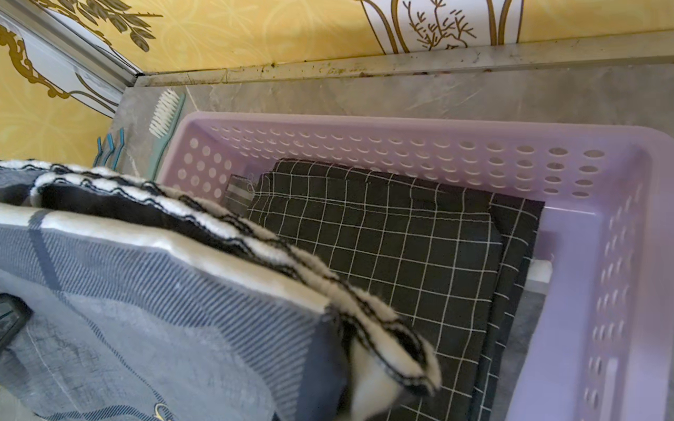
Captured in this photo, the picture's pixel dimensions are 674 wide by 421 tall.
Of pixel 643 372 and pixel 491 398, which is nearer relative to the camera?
pixel 643 372

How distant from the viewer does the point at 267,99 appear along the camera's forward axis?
0.394 m

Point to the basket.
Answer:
[604, 275]

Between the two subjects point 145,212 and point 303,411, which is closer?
point 303,411

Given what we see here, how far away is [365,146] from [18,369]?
250mm

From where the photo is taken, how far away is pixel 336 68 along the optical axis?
1.257 feet

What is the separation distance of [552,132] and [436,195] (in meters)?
0.080

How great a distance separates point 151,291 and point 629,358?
0.177 meters

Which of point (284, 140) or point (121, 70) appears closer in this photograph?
point (284, 140)

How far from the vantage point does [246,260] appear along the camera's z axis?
0.287ft

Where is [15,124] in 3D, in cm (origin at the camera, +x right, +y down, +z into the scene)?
(-48.9, -12.2, 48.2)

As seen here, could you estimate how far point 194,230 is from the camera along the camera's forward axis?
95 millimetres

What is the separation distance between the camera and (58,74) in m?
0.521

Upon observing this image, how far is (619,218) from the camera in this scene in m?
0.209

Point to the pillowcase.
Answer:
(141,329)

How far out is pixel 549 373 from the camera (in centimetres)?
22.4

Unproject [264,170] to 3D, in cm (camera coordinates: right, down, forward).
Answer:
(-7.7, -3.9, 36.1)

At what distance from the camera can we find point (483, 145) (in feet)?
0.696

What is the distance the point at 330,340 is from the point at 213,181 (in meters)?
0.311
